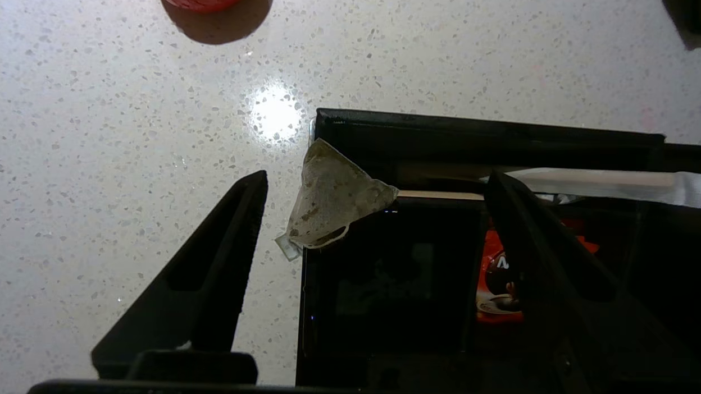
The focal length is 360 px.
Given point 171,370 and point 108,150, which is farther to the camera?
point 108,150

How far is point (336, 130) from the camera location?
155 mm

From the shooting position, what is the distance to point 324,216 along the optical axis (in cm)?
14.3

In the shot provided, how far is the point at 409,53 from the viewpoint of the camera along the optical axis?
0.806 ft

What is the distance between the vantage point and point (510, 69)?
0.253 meters

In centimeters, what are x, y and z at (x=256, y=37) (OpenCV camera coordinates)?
(-6.3, -10.6, 24.1)

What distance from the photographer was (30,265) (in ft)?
0.759

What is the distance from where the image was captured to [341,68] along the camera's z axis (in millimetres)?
241

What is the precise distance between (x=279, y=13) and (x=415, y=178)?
15.1 centimetres

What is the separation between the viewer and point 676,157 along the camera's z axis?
23.9cm

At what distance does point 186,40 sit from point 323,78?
9.4cm

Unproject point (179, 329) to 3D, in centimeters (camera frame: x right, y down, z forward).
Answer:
(-3.2, 2.5, 6.7)

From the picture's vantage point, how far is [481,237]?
175 millimetres

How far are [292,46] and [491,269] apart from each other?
0.188 m

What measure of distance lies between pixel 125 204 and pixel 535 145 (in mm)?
244

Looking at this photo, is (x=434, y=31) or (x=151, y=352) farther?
(x=434, y=31)
